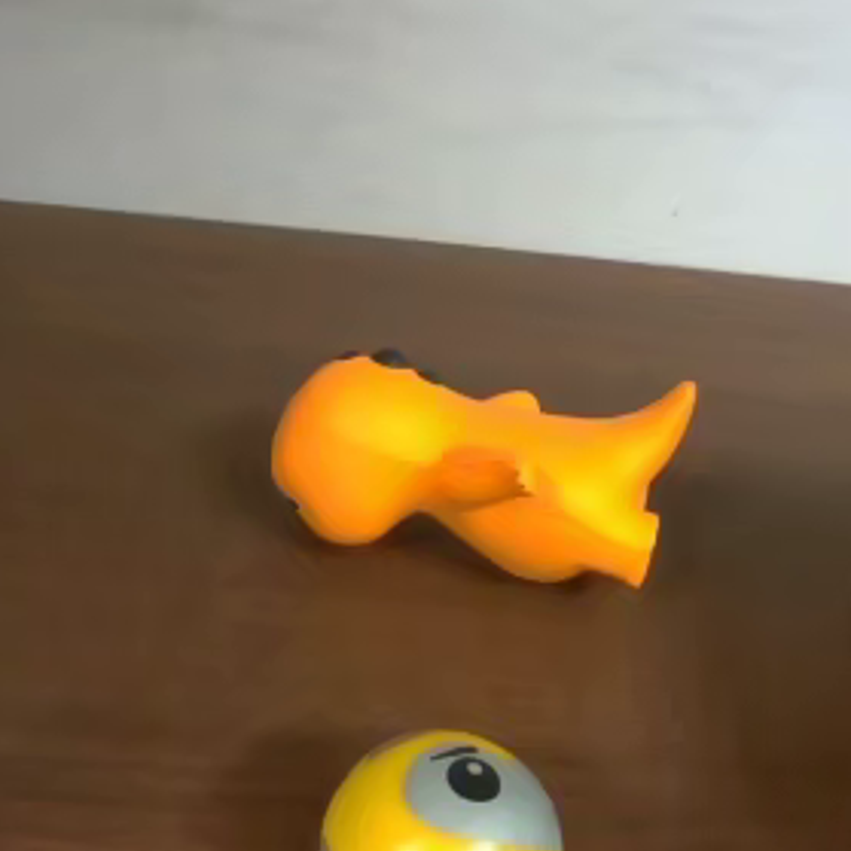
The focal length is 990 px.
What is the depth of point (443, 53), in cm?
56.2
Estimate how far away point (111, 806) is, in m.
0.269
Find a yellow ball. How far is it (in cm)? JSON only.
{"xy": [440, 825], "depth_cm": 21.9}
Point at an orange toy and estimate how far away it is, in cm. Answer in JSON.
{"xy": [529, 480], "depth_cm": 32.1}
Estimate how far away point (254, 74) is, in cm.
57.2
